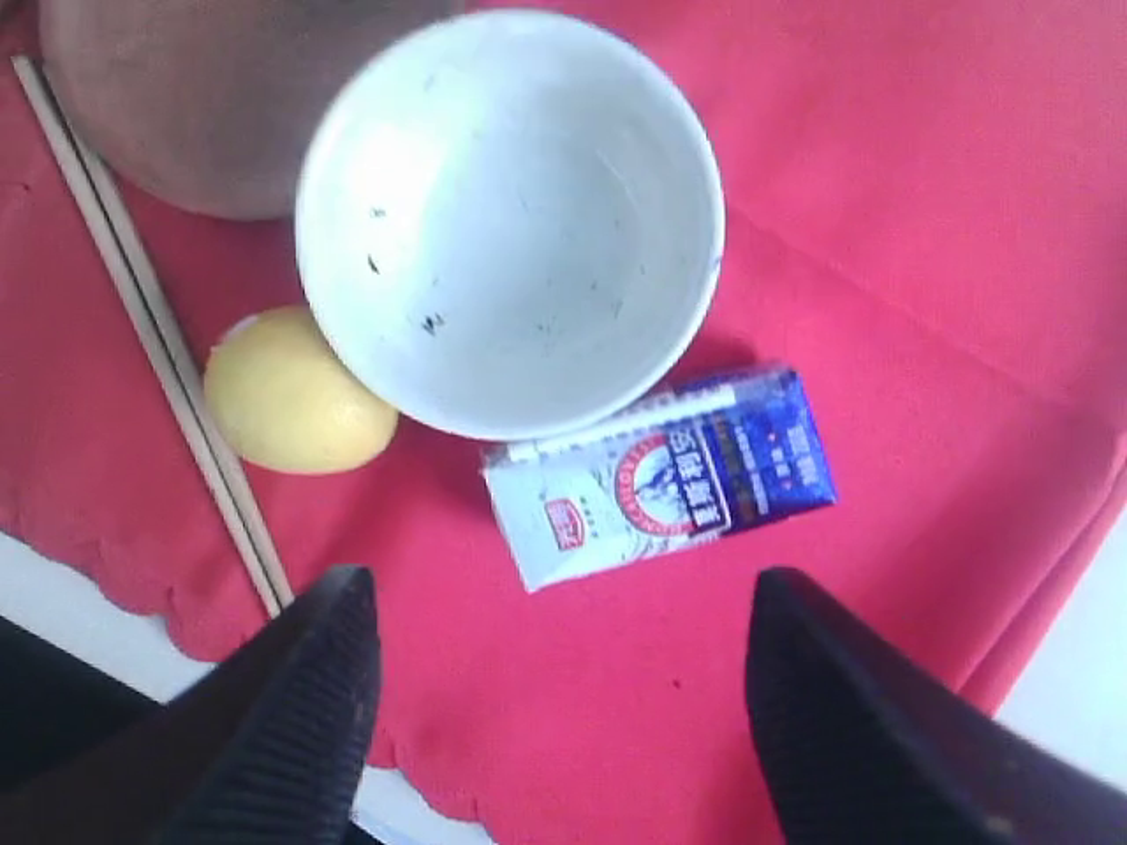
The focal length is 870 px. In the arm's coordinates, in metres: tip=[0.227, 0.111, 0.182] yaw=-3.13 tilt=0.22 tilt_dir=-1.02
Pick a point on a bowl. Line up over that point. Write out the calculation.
Bowl: at (509, 220)
Spot straight below the gripper: (611, 421)
Gap right in the picture ≈ -0.040 m
Gap up in the picture ≈ 0.059 m
Picture right, in the arm's axes = (cos(yaw), sin(yaw)) = (cos(-3.13), sin(-3.13)) = (-1.000, -0.012)
Picture up, in the arm's axes = (-sin(yaw), cos(yaw)) = (0.012, -1.000)
Move = gap right × picture right + gap up × picture up = -0.040 × (-1.000, -0.012) + 0.059 × (0.012, -1.000) = (0.041, -0.059) m
New position = tip + move = (0.227, 0.111) + (0.041, -0.059) = (0.268, 0.052) m
Length of the move = √(0.041² + (-0.059)²) = 0.072 m
Lined up to begin with (within 0.02 m)? 0.072 ≥ 0.02, so no
